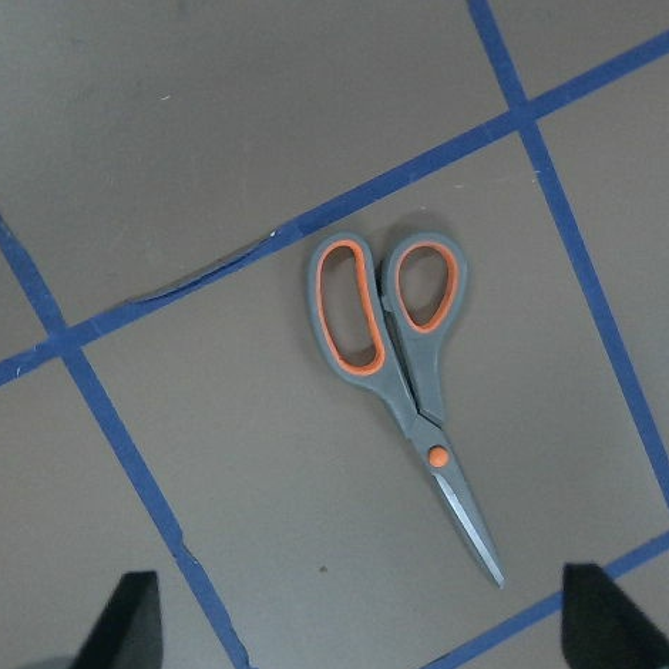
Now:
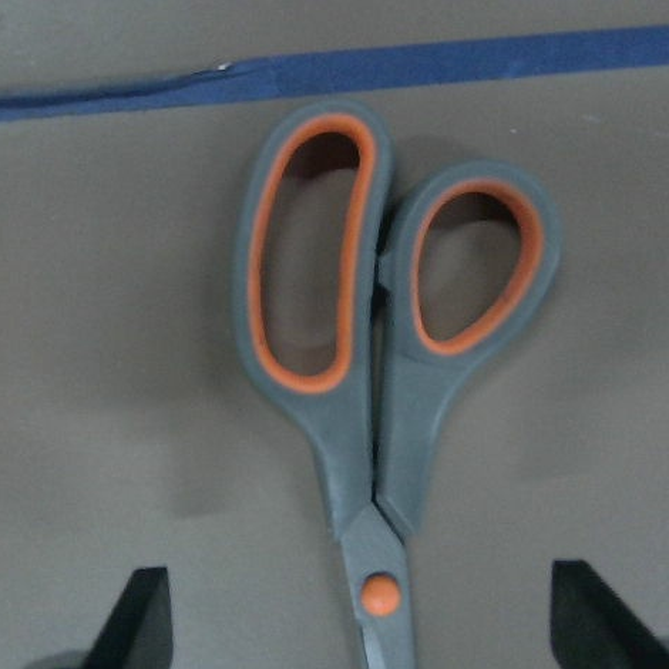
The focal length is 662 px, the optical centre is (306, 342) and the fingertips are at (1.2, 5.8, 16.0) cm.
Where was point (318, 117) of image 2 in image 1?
[329, 244]
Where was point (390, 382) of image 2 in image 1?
[407, 354]
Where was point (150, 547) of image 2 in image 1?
[318, 473]
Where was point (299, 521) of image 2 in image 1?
[386, 436]
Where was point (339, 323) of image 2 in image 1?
[373, 335]
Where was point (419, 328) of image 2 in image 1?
[411, 323]
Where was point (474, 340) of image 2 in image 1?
[440, 319]
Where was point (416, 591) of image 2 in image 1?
[455, 449]
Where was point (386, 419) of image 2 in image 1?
[411, 372]
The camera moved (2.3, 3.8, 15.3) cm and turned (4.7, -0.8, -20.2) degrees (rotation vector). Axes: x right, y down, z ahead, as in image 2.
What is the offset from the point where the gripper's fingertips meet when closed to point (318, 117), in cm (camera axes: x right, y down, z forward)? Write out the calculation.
In image 1: (329, 244)
Lens distortion: small
With the camera's turn undone = (329, 244) rotated by (-4.7, 0.8, 20.2) degrees = (361, 313)
Shift in y = 313 − 117 = 196 px
Pixels from centre = 313 − 342 = -29 px
Depth = (focal length × move down − pixels from centre × move ahead) / shift = (662 × 3.8 − (-29) × 15.3) / 196 = (2515.6 − (-443.7)) / 196 = 2959.3 / 196 = 15.1 cm
Right of the camera = (x − centre x) × depth / focal length = (318 − 306) × 15.1 / 662 = 0.3 cm
Down from the camera = (y − centre y) × depth / focal length = (117 − 342) × 15.1 / 662 = -5.1 cm
From the fingertips = (right, down, depth) − fingertips = (0.3, -5.1, 15.1) − (1.2, 5.8, 16.0) = (-0.9, -10.9, -0.9) cm
Is that point where the fingertips would close? no
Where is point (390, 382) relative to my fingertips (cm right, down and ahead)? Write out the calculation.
In image 1: (407, 354)
Lens distortion: small
With the camera's turn undone = (407, 354) rotated by (-4.7, 0.8, 20.2) degrees = (397, 444)
Shift in y = 444 − 382 = 62 px
Pixels from centre = 444 − 342 = 102 px
Depth = (focal length × move down − pixels from centre × move ahead) / shift = (662 × 3.8 − 102 × 15.3) / 62 = (2515.6 − 1560.6) / 62 = 955 / 62 = 15.4 cm
Right of the camera = (x − centre x) × depth / focal length = (390 − 306) × 15.4 / 662 = 2.0 cm
Down from the camera = (y − centre y) × depth / focal length = (382 − 342) × 15.4 / 662 = 0.9 cm
From the fingertips = (right, down, depth) − fingertips = (2.0, 0.9, 15.4) − (1.2, 5.8, 16.0) = (0.8, -4.9, -0.6) cm
Is that point where the fingertips would close? no
